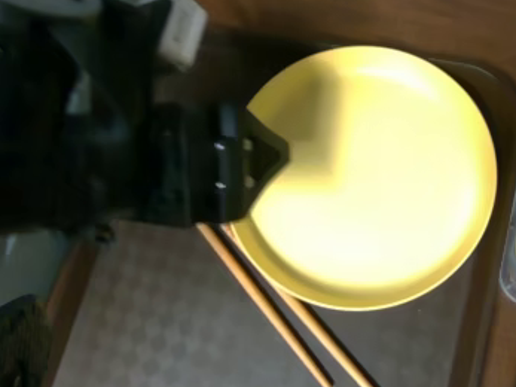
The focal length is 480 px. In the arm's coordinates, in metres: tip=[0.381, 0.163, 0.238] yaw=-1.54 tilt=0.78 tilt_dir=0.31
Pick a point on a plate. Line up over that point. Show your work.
Plate: at (363, 225)
Spot straight below the gripper: (379, 326)
Offset right in the picture ≈ -0.007 m
Offset up in the picture ≈ 0.067 m
Picture right, in the arm's axes = (cos(yaw), sin(yaw)) = (cos(-1.54), sin(-1.54)) = (0.031, -1.000)
Picture up, in the arm's axes = (-sin(yaw), cos(yaw)) = (1.000, 0.031)
Move = offset right × picture right + offset up × picture up = -0.007 × (0.031, -1.000) + 0.067 × (1.000, 0.031) = (0.067, 0.009) m
New position = tip + move = (0.381, 0.163) + (0.067, 0.009) = (0.448, 0.172) m
Distance to move = √(0.067² + 0.009²) = 0.068 m
Lined up before moving (within 0.02 m)? 0.068 ≥ 0.02, so no
